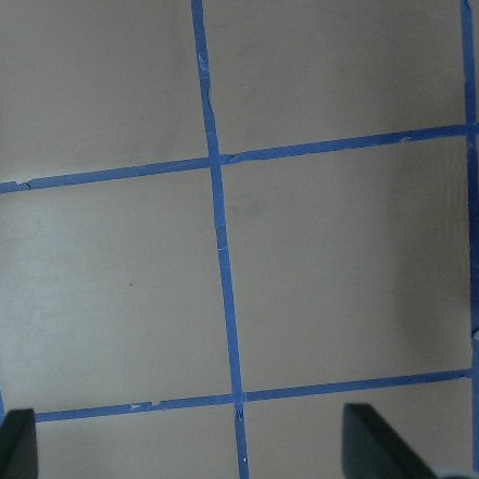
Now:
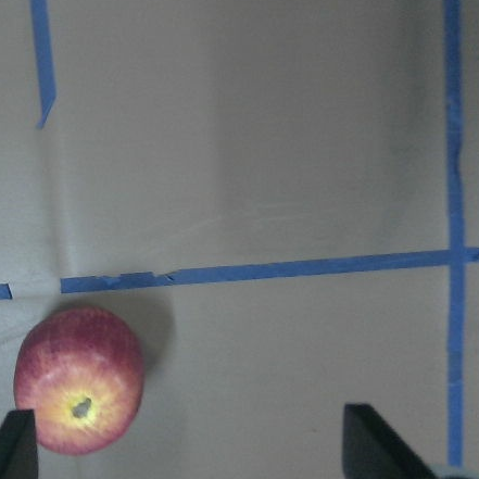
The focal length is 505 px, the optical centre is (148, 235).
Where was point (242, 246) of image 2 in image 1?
[72, 161]
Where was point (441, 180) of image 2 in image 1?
[198, 110]
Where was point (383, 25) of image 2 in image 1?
[150, 9]
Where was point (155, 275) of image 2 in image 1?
[18, 183]
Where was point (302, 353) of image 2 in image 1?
[119, 232]
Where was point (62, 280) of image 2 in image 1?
out of view
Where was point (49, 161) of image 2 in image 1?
out of view
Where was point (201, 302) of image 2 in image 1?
[49, 200]
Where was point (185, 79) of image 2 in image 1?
[25, 52]
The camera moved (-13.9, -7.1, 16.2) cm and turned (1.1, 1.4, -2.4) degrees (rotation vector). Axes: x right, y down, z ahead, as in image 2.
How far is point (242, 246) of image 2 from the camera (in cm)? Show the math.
Same point in image 1: (72, 161)
Lens distortion: small
With the camera's turn undone = (72, 161) rotated by (-1.1, -1.4, 2.4) degrees = (63, 167)
Shift in x = 63 - 242 = -179 px
Pixels from centre = 63 - 148 = -85 px
Depth = (focal length * move right - pixels from centre * move ahead) / shift = (505 * (-13.9) - (-85) * 16.2) / (-179) = (-7019.5 - (-1377)) / (-179) = -5642.5 / (-179) = 31.5 cm
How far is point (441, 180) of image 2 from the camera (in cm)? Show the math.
Same point in image 1: (198, 110)
Lens distortion: small
With the camera's turn undone = (198, 110) rotated by (-1.1, -1.4, 2.4) degrees = (190, 122)
Shift in x = 190 - 441 = -251 px
Pixels from centre = 190 - 148 = 42 px
Depth = (focal length * move right - pixels from centre * move ahead) / shift = (505 * (-13.9) - 42 * 16.2) / (-251) = (-7019.5 - 680.4) / (-251) = -7699.9 / (-251) = 30.7 cm
